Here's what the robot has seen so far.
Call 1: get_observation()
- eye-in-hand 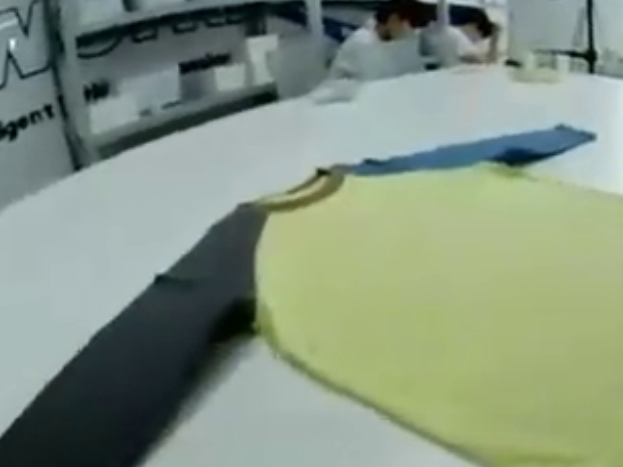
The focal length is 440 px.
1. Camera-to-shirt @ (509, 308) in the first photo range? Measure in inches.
9.8 inches.
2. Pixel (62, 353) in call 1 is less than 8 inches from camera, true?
No.
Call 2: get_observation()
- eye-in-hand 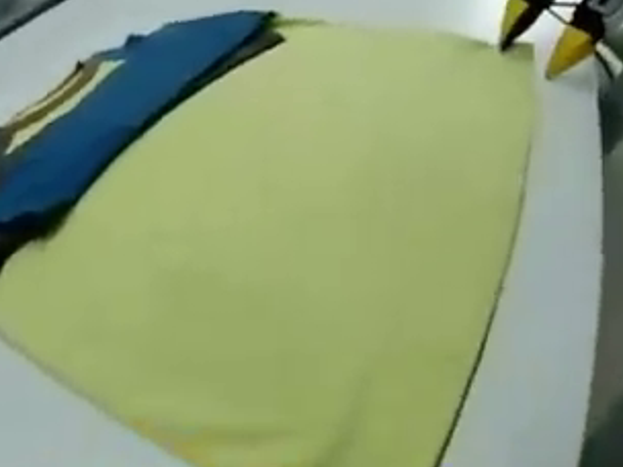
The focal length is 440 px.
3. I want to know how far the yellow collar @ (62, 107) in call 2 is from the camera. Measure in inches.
13.2 inches.
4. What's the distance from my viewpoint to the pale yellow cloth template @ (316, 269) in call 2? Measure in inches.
6.9 inches.
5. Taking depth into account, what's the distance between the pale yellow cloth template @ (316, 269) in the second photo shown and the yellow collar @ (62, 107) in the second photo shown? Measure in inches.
12.1 inches.
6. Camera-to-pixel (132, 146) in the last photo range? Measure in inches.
10.4 inches.
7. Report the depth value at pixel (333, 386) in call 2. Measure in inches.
5.5 inches.
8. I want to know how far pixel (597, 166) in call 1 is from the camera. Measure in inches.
18.6 inches.
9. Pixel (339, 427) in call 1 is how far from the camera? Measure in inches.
7.6 inches.
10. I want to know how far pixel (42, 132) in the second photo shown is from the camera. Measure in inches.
12.1 inches.
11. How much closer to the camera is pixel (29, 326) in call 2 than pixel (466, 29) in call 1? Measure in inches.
88.6 inches.
